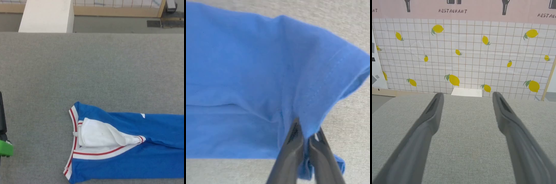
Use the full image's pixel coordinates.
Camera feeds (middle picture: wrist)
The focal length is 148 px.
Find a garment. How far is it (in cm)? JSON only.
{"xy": [198, 74], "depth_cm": 13.2}
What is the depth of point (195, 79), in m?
0.13
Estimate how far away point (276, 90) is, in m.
0.14
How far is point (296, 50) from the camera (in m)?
0.12
